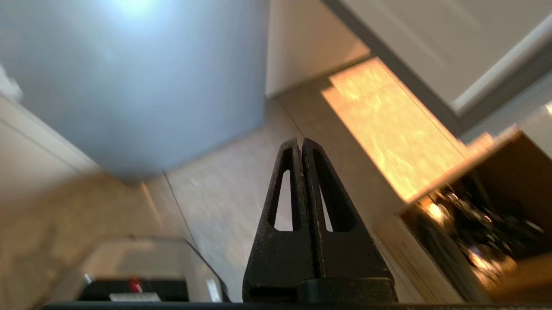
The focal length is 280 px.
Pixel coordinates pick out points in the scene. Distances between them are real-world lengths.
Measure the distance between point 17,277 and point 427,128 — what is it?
175.5 centimetres

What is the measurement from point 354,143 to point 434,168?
1.227 ft

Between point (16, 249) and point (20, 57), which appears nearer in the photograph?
point (20, 57)

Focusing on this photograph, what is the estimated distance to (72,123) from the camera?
71.2cm

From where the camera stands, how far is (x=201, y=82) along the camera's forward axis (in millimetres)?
825

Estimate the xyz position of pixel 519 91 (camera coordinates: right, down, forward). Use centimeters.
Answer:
(23.3, -6.0, 26.5)

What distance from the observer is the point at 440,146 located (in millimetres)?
1296

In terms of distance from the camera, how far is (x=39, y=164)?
2.897 feet

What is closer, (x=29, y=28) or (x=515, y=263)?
(x=29, y=28)

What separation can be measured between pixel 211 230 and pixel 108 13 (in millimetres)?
792

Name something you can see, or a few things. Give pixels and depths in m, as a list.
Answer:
- cardboard box (478, 215): 1.023 m

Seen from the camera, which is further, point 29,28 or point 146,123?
point 146,123

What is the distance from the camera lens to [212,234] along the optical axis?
108.3cm

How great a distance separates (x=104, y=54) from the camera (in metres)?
0.604

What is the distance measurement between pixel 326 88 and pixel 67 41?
106.9 cm

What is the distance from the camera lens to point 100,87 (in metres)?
0.665

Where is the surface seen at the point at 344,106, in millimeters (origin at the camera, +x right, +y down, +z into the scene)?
(327, -228, 1347)

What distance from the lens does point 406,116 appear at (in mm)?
1347
